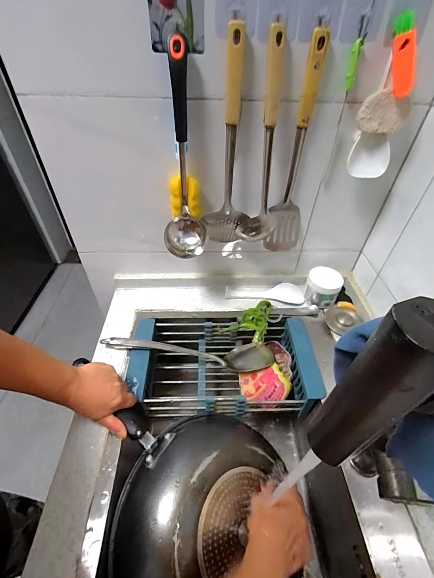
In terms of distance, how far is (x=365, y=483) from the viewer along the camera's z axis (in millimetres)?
512

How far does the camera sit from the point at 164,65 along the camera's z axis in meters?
0.434

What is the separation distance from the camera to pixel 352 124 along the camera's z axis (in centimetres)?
47.8

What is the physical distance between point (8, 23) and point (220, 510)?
2.961 ft

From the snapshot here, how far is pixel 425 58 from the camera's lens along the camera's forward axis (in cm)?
42.7

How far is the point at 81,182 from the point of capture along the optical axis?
2.100ft

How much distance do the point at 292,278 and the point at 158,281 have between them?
34.5cm

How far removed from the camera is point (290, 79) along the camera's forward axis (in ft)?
1.400

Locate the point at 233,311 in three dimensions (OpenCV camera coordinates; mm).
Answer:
(39, 55, 666)

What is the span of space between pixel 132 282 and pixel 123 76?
16.40 inches

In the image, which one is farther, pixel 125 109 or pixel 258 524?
pixel 125 109

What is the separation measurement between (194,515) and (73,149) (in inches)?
26.04

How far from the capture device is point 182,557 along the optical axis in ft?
1.137

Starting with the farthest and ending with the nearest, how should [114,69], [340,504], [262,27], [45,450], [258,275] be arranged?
1. [45,450]
2. [258,275]
3. [340,504]
4. [114,69]
5. [262,27]

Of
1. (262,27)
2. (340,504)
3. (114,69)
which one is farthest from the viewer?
(340,504)

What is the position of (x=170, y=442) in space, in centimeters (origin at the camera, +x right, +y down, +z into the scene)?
(-7.5, 24.7, 44.7)

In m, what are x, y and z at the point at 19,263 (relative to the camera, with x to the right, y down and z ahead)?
(-1.241, -0.161, 1.739)

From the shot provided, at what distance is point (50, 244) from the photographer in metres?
1.883

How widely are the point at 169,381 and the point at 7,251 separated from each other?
164.6cm

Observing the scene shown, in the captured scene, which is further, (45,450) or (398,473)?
(45,450)

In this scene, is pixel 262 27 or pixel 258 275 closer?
pixel 262 27

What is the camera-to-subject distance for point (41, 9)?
40.2 centimetres

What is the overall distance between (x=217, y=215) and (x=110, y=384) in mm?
361
